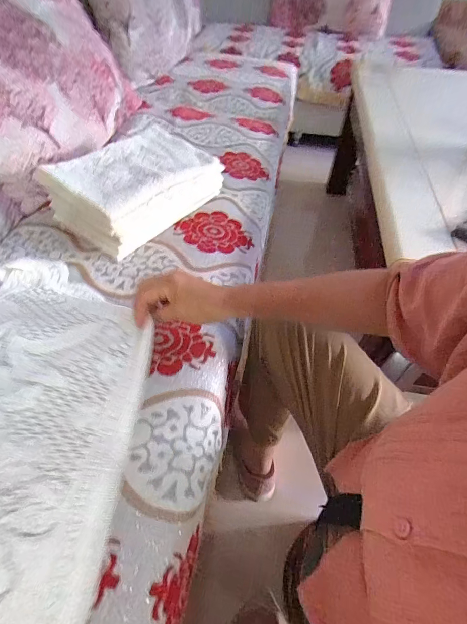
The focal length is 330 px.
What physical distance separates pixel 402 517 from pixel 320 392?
27.2 centimetres

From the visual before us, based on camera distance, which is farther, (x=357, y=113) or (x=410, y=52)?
(x=410, y=52)

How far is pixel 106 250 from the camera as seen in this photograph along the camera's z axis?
0.631 m

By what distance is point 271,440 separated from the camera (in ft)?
2.195

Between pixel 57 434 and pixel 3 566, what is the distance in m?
0.112

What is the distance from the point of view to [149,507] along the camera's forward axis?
0.374 meters

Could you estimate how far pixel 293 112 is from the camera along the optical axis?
1696 mm

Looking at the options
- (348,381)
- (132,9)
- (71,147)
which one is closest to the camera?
(348,381)

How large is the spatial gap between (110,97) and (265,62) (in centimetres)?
90.2

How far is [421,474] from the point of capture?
234 millimetres

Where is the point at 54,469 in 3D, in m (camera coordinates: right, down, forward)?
(-0.176, 0.155, 0.320)

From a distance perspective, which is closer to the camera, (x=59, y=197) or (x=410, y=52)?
(x=59, y=197)

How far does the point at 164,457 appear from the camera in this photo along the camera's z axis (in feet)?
1.333

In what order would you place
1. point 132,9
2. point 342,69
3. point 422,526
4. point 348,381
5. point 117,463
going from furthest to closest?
1. point 342,69
2. point 132,9
3. point 348,381
4. point 117,463
5. point 422,526

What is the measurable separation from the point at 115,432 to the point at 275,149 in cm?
99.9

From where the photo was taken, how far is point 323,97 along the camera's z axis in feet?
5.759

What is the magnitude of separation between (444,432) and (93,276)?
0.562m

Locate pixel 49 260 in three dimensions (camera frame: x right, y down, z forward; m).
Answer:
(-0.346, -0.097, 0.611)

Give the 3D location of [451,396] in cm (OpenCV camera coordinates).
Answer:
(16.6, 6.5, 24.8)

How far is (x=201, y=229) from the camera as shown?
0.705 meters

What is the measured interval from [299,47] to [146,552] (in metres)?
1.918

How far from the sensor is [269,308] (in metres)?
0.436

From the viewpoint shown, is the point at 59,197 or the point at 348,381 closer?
the point at 348,381
